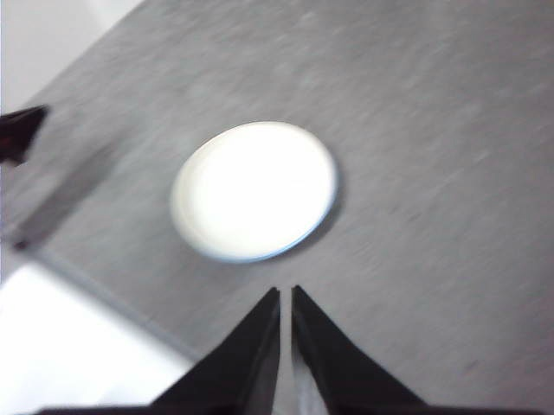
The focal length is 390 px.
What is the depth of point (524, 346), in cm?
36.7
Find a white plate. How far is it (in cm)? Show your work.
Pixel: (253, 192)
Edge pixels: (183, 238), (323, 145)
Span in pixels = √((323 - 183)² + (238 - 145)²) = 168 px
Real span ≈ 22.3 cm
Depth = focal length × real span / span in pixels = 390 × 22.3 / 168 = 51.8 cm
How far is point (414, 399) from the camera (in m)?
0.068
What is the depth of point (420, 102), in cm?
55.6
